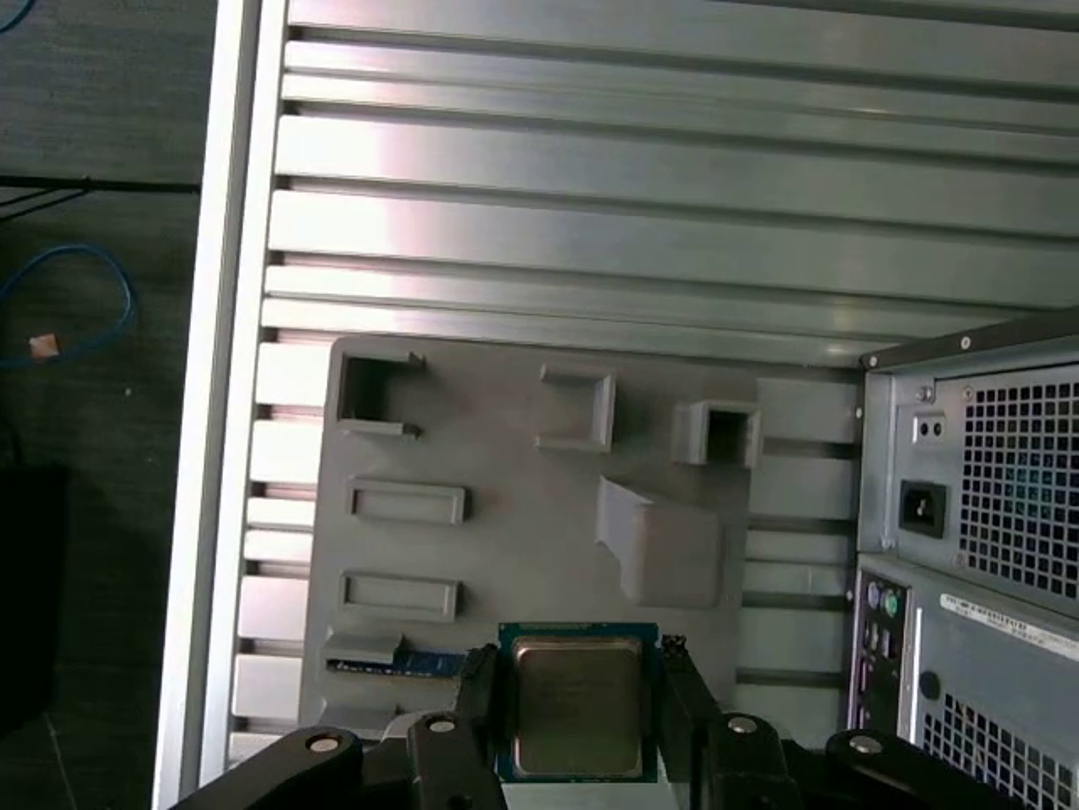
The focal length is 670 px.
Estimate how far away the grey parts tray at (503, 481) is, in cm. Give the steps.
True size ≈ 21.7 cm
Opposite edges: (316, 528), (741, 565)
Size in the image = √((741 - 316)² + (565 - 528)²) = 427 px
Depth = focal length · true size / size in the image = 670 · 21.7 / 427 = 34.0 cm
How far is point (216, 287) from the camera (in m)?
0.343
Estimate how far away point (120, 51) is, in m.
1.211
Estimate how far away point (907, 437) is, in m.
0.325
